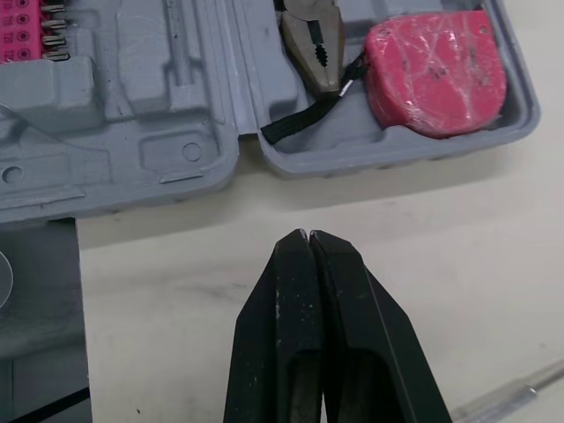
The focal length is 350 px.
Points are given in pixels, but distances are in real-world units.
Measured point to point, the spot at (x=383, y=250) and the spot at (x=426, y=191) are 3.3 centimetres apart.
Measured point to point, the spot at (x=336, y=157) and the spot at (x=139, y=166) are 7.9 centimetres apart.
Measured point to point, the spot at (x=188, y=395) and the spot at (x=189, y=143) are 9.8 centimetres apart.
